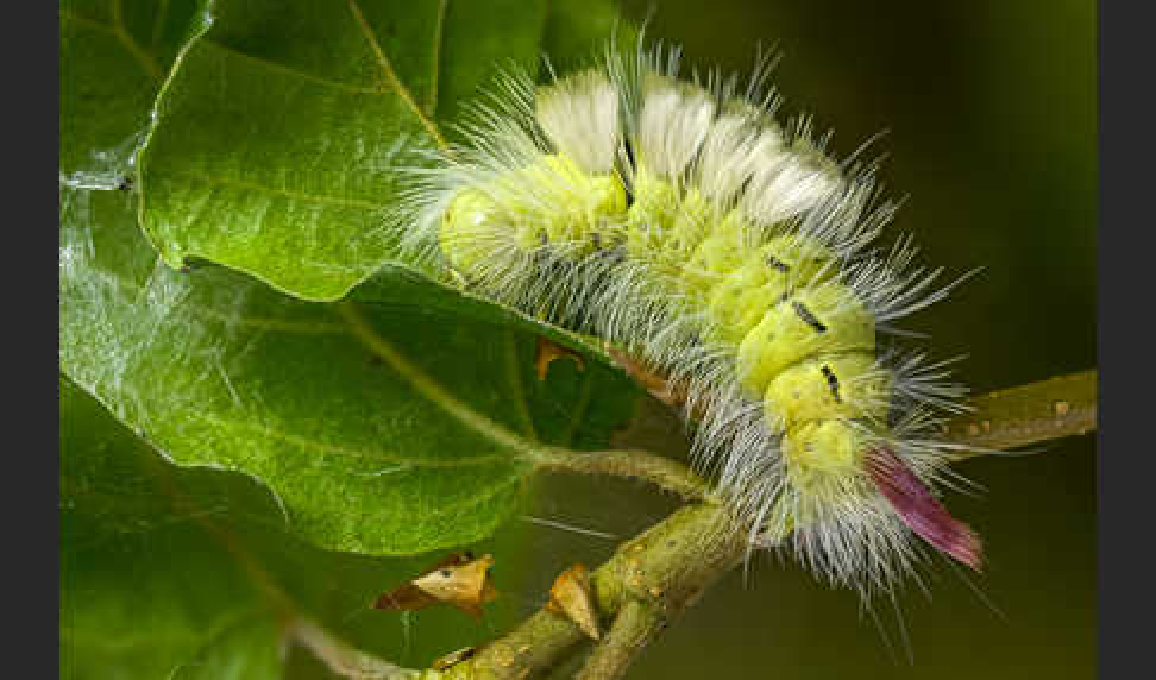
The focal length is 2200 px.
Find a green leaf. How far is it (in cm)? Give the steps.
Pixel: (322, 388)
Edges: (60, 307), (602, 441)
Span in the image = √((602 - 60)² + (441 - 307)²) = 558 px
Physical span ≈ 3.0 cm
Depth = focal length · physical span / span in the image = 2200 · 3.0 / 558 = 11.8 cm
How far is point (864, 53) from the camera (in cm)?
12.0
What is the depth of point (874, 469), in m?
0.12
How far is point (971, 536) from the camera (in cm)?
11.6
